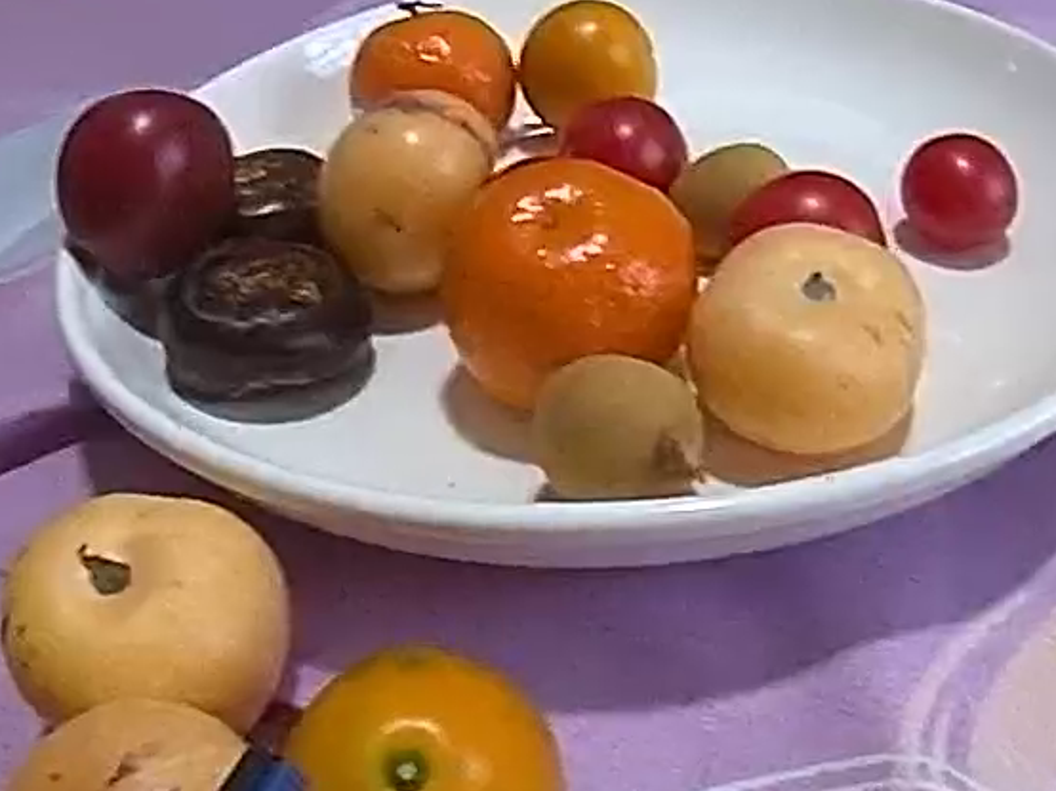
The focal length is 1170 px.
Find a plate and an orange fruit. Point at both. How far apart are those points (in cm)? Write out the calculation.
Plate: pixel (843, 75), depth ~ 32.5 cm
Orange fruit: pixel (567, 263), depth ~ 19.9 cm
Gap in the image plane ~ 10.3 cm
Depth gap = 32.5 - 19.9 = 12.6 cm
Straight-line distance = sqrt(gap in the image plane**2 + depth gap**2) = sqrt(10.3**2 + 12.6**2) = 16.3 cm
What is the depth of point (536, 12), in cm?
34.5
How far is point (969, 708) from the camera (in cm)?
17.8
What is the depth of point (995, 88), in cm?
29.9
